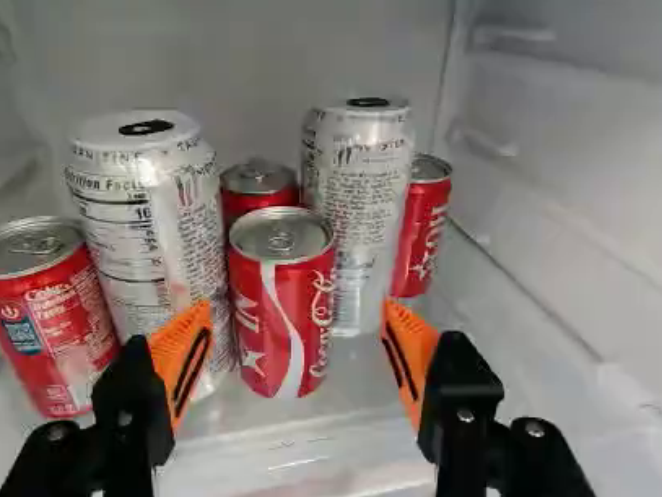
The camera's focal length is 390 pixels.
What's the range from the camera to the tilted red can @ <49, 335>?
17.5 cm
Give the depth of the surface at <449, 0> relative to the camera.
34.2 cm
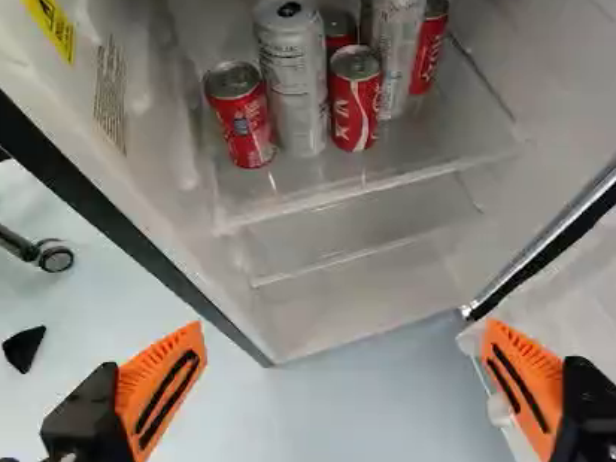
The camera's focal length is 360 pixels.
What's the range from the camera to the tall silver can @ <293, 73>?
34.1 cm
Give the depth of the short red can @ <240, 118> relative to the camera.
37.2 cm
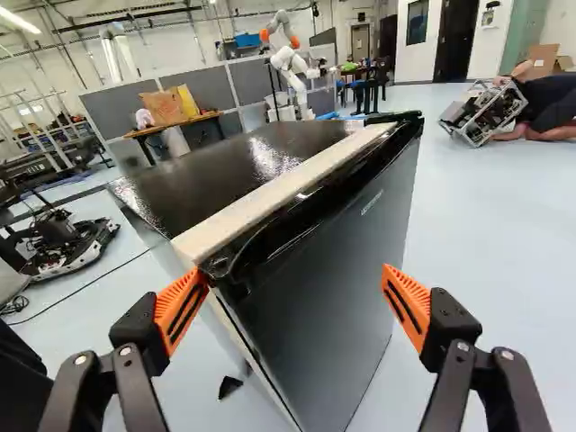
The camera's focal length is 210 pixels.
What's the range from the camera to the flat dark door @ <337, 298>?
31.5 cm
Give the depth of the surface at <213, 375> relative to the camera.
81.4 cm
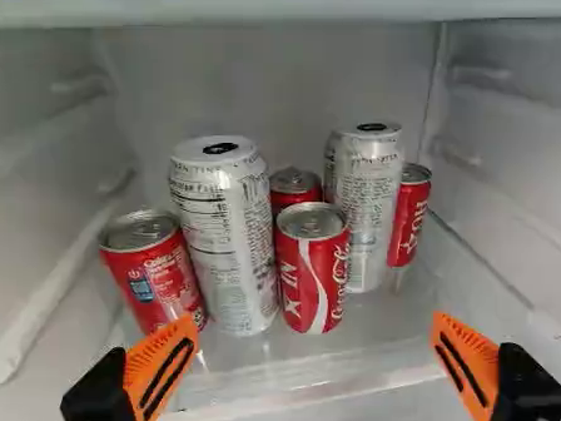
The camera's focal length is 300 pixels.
What's the range from the camera to the white wave @ <321, 295>?
22.5 cm
Give the depth of the surface at <276, 127> relative to the camera.
38.0 cm
